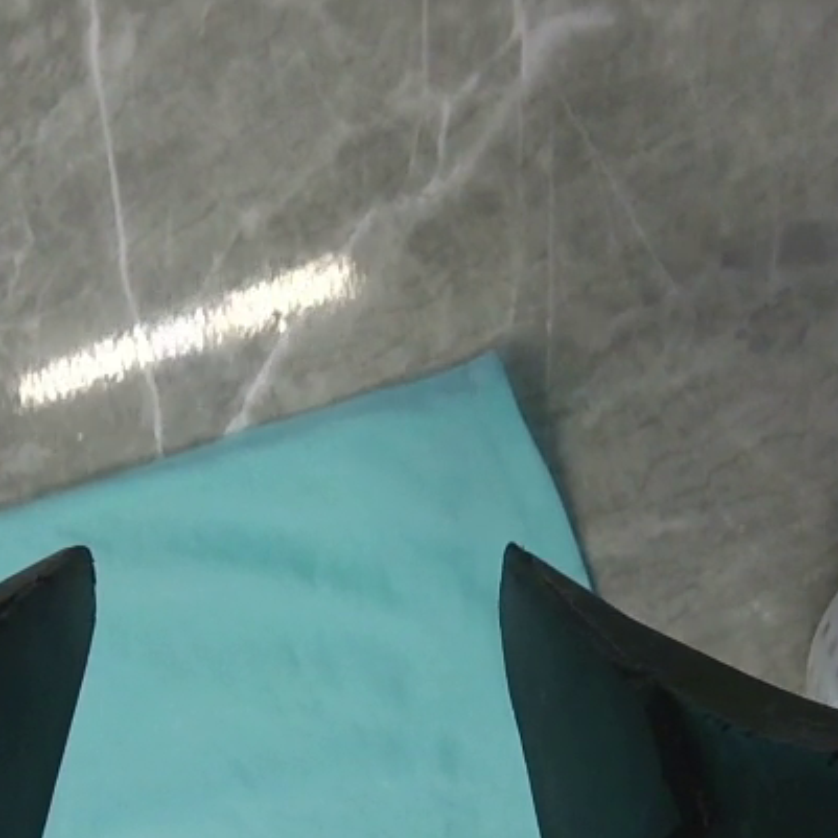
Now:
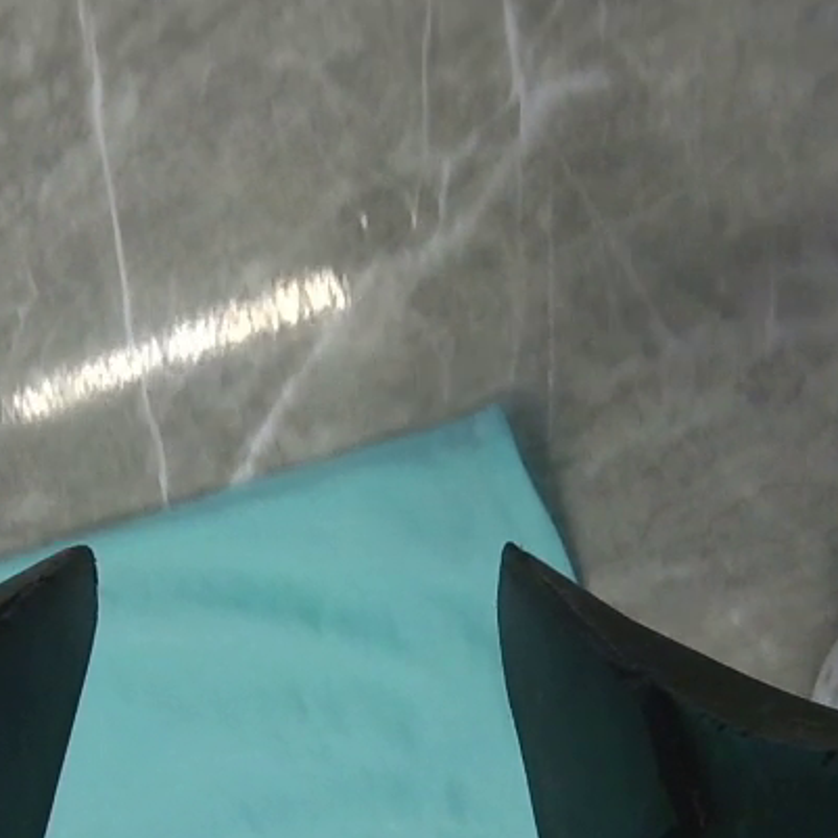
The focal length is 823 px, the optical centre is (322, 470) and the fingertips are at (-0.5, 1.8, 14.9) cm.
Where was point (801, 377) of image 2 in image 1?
[804, 324]
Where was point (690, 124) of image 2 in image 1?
[695, 62]
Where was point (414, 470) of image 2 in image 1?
[411, 418]
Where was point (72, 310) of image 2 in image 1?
[67, 257]
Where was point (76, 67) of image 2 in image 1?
[73, 7]
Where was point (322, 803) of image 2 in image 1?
[314, 760]
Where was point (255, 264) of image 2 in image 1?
[253, 209]
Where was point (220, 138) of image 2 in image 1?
[218, 80]
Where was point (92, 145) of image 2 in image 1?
[89, 87]
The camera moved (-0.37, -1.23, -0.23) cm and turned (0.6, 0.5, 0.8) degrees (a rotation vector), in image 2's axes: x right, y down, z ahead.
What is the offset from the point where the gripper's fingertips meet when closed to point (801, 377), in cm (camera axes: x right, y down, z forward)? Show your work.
Match in image 1: (804, 324)
Lens distortion: small
Without the rotation = (804, 324) rotated by (-0.6, -0.5, -0.8) degrees = (792, 327)
Parallax in y = 327 - 377 = -50 px
Pixels from centre = 327 - 470 = -143 px
Depth = (focal length × move down - pixels from centre × move ahead) / parallax = (823 × (-1.23) - (-143) × (-0.23)) / (-50) = (-1012.29 - 32.89) / (-50) = -1045.18 / (-50) = 20.9 cm
Right of the camera ≈ 12.4 cm
Down from the camera ≈ -2.4 cm
From the fingertips = (right, down, depth) - fingertips = (12.4, -2.4, 20.9) - (-0.5, 1.8, 14.9) = (12.9, -4.2, 6.0) cm
Would closing now pinch that exact spot? no
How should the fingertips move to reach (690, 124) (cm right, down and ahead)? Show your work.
Match in image 1: (695, 62)
Lens distortion: small
Without the rotation = (695, 62) rotated by (-0.6, -0.5, -0.8) degrees = (679, 69)
Parallax in y = 69 - 124 = -55 px
Pixels from centre = 69 - 470 = -401 px
Depth = (focal length × move down - pixels from centre × move ahead) / parallax = (823 × (-1.23) - (-401) × (-0.23)) / (-55) = (-1012.29 - 92.23) / (-55) = -1104.52 / (-55) = 20.1 cm
Right of the camera ≈ 9.1 cm
Down from the camera ≈ -8.5 cm
From the fingertips = (right, down, depth) - fingertips = (9.1, -8.5, 20.1) - (-0.5, 1.8, 14.9) = (9.6, -10.3, 5.2) cm
Would closing now pinch that exact spot? no
